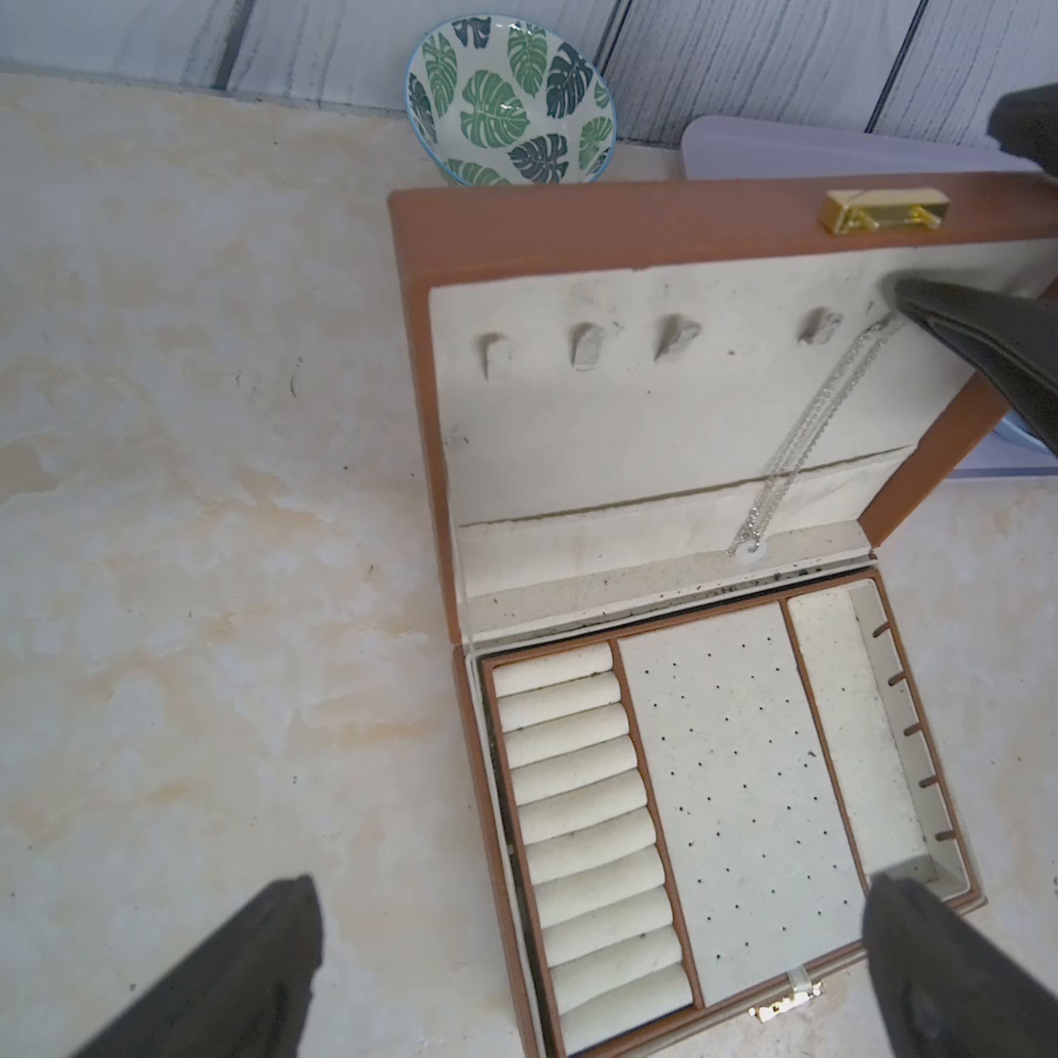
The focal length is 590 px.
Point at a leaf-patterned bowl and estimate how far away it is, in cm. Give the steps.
Pixel: (510, 100)
Edges: (405, 103), (610, 95)
Size in the image = √((610 − 405)² + (103 − 95)²) = 205 px
True size ≈ 12.5 cm
Depth = focal length × true size / size in the image = 590 × 12.5 / 205 = 36.0 cm
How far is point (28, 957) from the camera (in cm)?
24.7
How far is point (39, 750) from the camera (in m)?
0.27
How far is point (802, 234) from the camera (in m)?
0.14
